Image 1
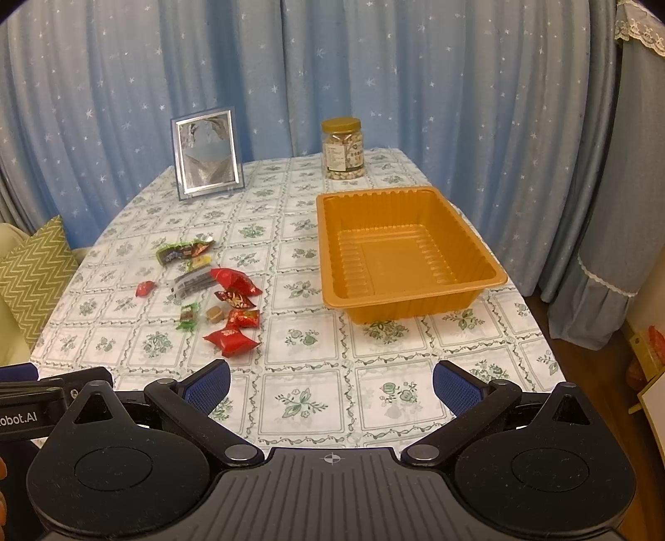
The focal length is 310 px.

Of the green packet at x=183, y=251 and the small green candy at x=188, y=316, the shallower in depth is the small green candy.
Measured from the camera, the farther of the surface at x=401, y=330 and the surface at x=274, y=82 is the surface at x=274, y=82.
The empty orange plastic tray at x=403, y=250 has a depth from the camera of 0.492 metres.
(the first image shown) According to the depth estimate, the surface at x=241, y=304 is 0.407 metres from the camera.
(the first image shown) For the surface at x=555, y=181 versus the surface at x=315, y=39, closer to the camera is the surface at x=315, y=39.
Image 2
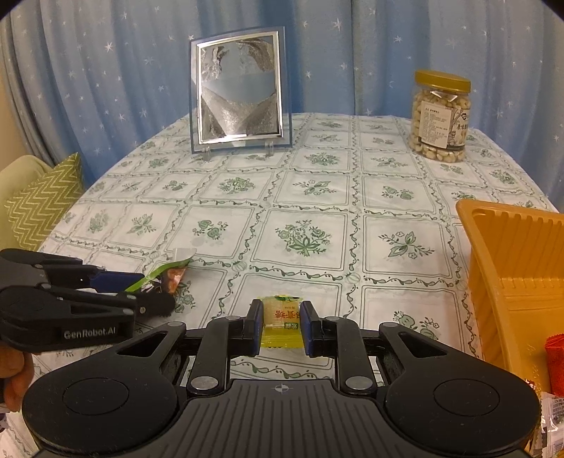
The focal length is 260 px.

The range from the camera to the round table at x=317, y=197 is 0.298 metres.
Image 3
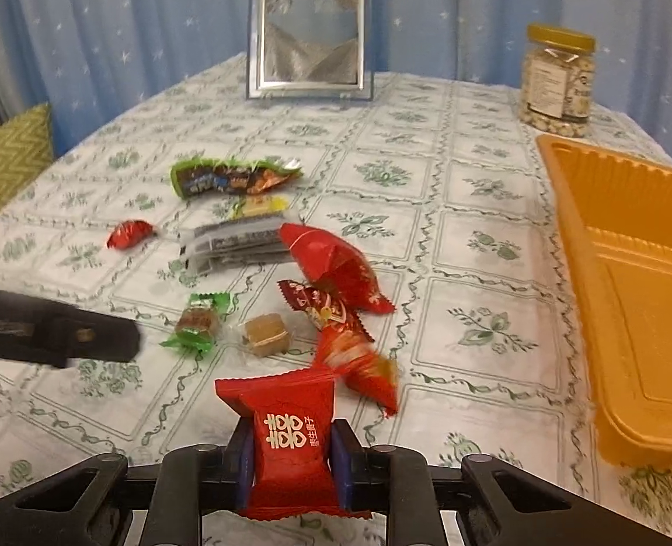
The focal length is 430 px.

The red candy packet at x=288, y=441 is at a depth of 0.124 metres.
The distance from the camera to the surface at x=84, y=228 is 0.349 metres.
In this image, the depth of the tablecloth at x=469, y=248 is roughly 0.301 metres.
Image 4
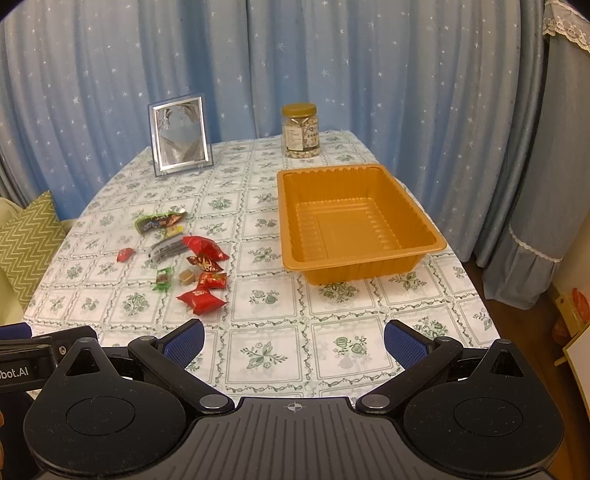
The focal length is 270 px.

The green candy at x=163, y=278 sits 0.390 metres from the camera.
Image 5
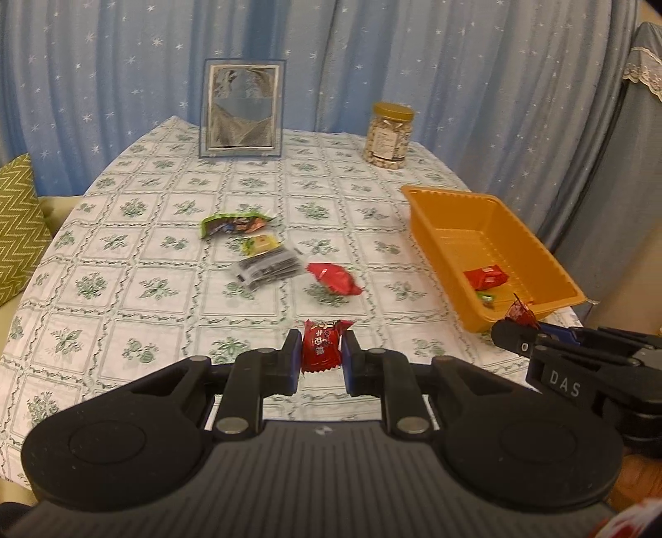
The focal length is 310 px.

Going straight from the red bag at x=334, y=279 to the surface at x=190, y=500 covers 0.294 metres.
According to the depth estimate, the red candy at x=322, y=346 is 0.144 metres from the camera.
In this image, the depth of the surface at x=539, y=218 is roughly 1.179 metres.
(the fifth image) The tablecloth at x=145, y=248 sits 0.375 metres from the camera.
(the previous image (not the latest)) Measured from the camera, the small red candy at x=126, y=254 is 0.448 metres away.
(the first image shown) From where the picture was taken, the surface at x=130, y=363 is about 0.349 metres away.
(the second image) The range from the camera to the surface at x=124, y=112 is 0.686 metres.
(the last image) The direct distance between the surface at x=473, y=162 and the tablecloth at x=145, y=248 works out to 1.082 metres.
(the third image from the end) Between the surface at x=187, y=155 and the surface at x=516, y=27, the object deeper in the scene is the surface at x=516, y=27.
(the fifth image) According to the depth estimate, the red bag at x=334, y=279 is 0.328 metres from the camera.
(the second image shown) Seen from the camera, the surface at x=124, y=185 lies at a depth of 0.395 metres.
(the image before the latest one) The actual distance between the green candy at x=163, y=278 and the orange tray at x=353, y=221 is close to 0.338 metres.
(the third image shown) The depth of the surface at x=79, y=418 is 0.193 metres.
